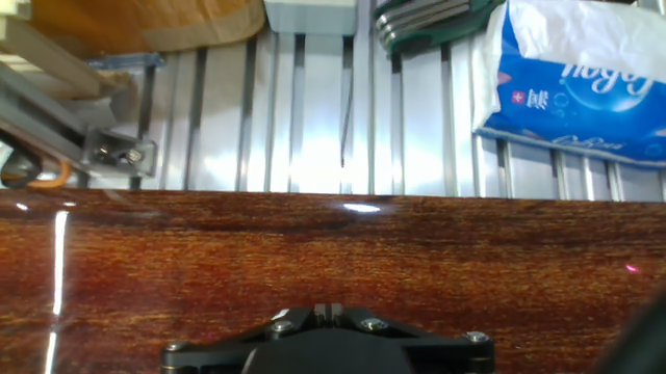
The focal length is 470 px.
**Question:** What's the camera's distance to the spot at (333, 202), in centimeters? Roughly is fine.
**Answer:** 35 cm

**Question:** Find the depth of the spot at (304, 168). Report lengths in centimeters. Roughly is fine.
**Answer:** 36 cm

**Question:** How far apart, point to point, are the spot at (304, 168) and the spot at (220, 162), in centimeters? Roughly is fine.
**Answer:** 7 cm

